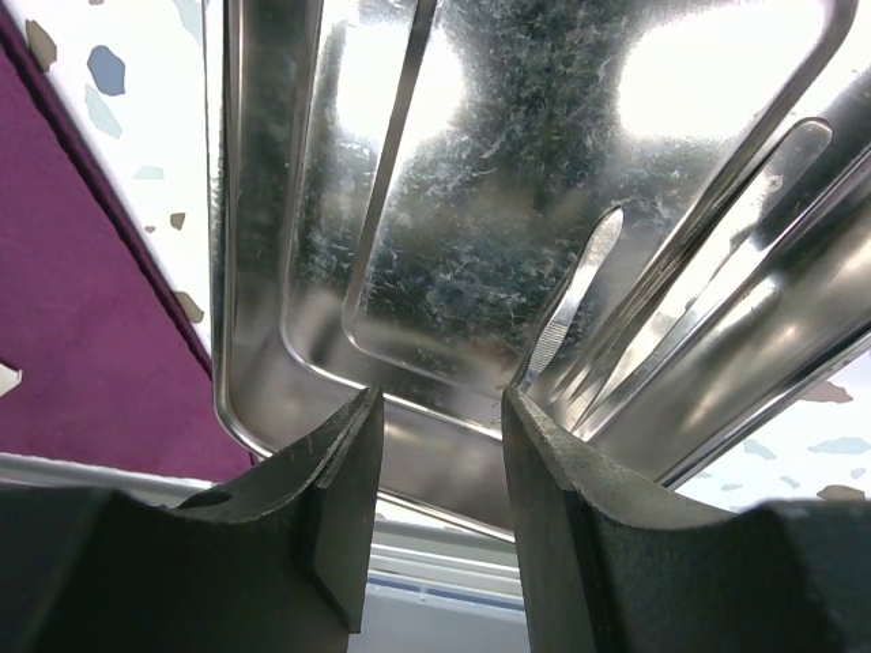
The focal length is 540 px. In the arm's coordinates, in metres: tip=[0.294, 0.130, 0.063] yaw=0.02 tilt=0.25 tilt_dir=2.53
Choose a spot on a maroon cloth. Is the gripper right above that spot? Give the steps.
Maroon cloth: pixel (113, 393)
Spot straight below the gripper: (473, 286)
Error right in the image ≈ -0.197 m
Error up in the image ≈ -0.104 m
Image right, in the arm's axes = (cos(yaw), sin(yaw)) = (cos(0.02), sin(0.02)) = (1.000, 0.020)
Image up, in the arm's axes = (-sin(yaw), cos(yaw)) = (-0.020, 1.000)
Move = error right * image right + error up * image up = -0.197 * (1.000, 0.020) + (-0.104) * (-0.020, 1.000) = (-0.195, -0.108) m
Target = tip + move = (0.294, 0.130) + (-0.195, -0.108) = (0.099, 0.022) m
Length of the move = sqrt((-0.195)^2 + (-0.108)^2) = 0.223 m
Lined up (within 0.02 m)? 0.223 >= 0.02, so no
